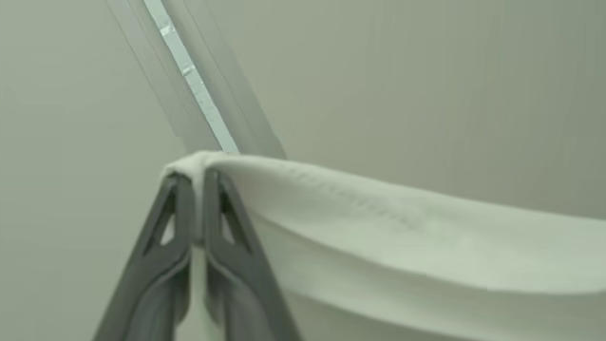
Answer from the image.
What's the additional depth of point x=585, y=182 compared with point x=104, y=235? Roughly is fine. Answer: 16 centimetres
What's the additional depth of point x=463, y=60 compared with point x=94, y=63? Roughly is fine. Answer: 12 centimetres
What's the additional depth of point x=585, y=37 compared with point x=77, y=185? Roughly is fine. Answer: 17 centimetres
Let me know the depth of point x=541, y=7. Roughly is fine. Answer: 53 centimetres
